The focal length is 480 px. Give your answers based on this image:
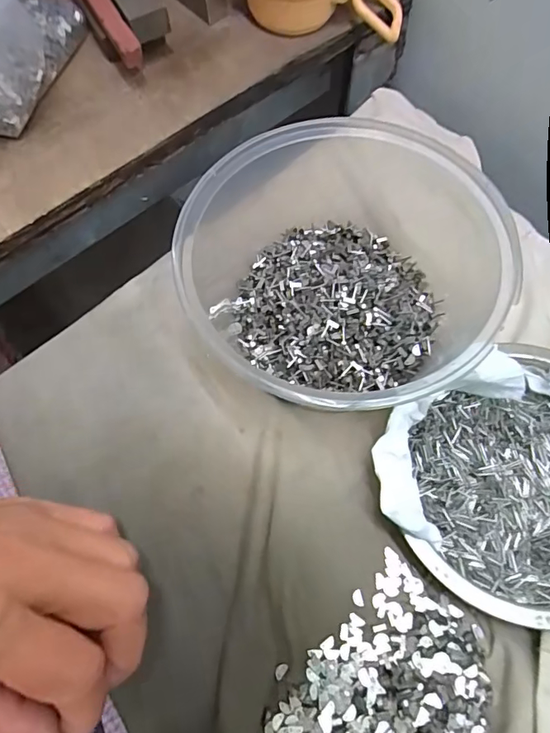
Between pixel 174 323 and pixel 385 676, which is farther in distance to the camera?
pixel 174 323

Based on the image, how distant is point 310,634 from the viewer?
0.680 ft

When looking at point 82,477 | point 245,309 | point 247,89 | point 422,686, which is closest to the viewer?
point 422,686

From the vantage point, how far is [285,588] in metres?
0.214

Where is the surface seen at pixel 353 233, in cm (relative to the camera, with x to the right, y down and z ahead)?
(4.3, -7.3, 26.4)

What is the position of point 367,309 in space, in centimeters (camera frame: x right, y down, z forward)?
(4.6, -2.8, 23.8)

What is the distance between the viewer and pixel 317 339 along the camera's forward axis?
24.3cm

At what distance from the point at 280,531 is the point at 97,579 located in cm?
8.5

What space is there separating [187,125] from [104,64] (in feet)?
0.257

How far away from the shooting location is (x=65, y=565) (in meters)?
0.167

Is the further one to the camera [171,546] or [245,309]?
[245,309]

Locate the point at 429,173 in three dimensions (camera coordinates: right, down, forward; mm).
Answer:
(73, -91, 227)

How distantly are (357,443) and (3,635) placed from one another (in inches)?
6.36

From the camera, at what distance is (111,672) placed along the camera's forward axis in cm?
17.3

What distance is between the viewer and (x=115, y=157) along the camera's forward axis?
0.278m

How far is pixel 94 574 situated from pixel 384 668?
12.5 cm

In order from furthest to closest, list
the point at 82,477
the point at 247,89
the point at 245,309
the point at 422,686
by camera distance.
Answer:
the point at 247,89 → the point at 245,309 → the point at 82,477 → the point at 422,686

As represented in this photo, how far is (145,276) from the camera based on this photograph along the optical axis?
28.8 cm

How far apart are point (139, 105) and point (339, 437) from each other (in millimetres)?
235

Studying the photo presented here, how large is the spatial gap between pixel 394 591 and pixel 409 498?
0.048 meters

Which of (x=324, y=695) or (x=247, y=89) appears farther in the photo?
(x=247, y=89)

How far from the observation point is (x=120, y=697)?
19.8 centimetres

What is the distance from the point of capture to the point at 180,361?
0.258m
